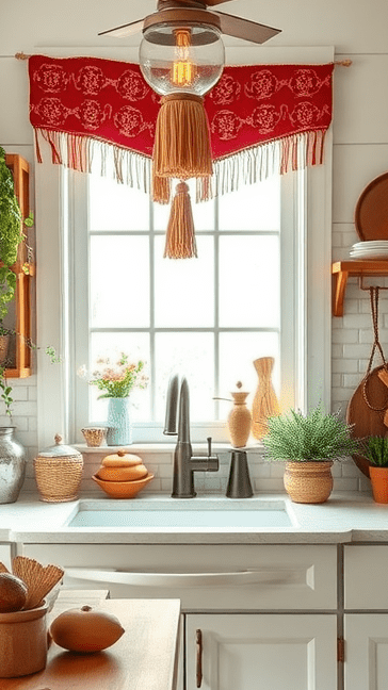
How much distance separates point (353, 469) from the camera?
3.63m

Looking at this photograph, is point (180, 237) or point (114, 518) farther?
point (114, 518)

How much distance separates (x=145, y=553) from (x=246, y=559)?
1.01ft

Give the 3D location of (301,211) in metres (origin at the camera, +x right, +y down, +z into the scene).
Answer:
(0.40, -0.50, 3.64)

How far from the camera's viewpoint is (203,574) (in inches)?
115

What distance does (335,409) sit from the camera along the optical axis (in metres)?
3.64

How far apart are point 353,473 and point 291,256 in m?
0.85

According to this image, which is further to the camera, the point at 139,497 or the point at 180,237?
the point at 139,497

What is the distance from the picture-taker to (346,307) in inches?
143

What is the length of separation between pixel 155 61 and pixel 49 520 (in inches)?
64.1

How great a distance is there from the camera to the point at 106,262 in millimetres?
3750

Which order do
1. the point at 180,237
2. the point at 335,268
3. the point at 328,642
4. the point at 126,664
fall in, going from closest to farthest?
the point at 126,664 → the point at 180,237 → the point at 328,642 → the point at 335,268

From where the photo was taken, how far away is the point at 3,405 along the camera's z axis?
362 centimetres

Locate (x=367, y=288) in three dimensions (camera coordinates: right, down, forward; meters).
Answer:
(0.63, -0.21, 3.59)

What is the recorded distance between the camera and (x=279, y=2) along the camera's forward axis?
362 centimetres

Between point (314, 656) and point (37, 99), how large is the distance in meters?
2.16

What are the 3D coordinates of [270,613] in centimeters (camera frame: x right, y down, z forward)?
(23, 82, 294)

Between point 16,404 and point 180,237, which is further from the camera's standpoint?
point 16,404

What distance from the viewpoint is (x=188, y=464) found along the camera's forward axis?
138 inches

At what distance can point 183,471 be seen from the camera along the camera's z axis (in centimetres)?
352

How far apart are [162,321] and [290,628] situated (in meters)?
1.33

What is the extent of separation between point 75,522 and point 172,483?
0.45m

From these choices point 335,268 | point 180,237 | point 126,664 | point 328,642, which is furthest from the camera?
point 335,268
